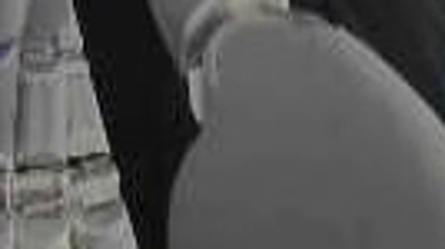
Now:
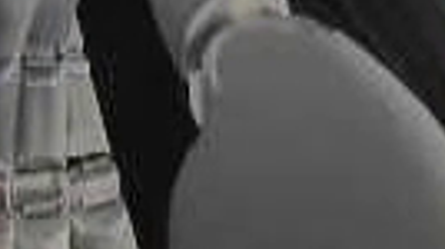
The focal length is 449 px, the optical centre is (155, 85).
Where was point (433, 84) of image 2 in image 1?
[421, 85]
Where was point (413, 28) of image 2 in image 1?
[402, 28]
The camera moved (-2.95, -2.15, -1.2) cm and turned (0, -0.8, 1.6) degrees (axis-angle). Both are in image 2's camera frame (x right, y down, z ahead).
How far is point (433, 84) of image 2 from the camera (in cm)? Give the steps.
Same point in image 1: (421, 85)
Lens distortion: too large to triangulate
Depth: about 128.9 cm
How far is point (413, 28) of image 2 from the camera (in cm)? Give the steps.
Same point in image 1: (402, 28)
Lens distortion: too large to triangulate
Depth: about 131.2 cm
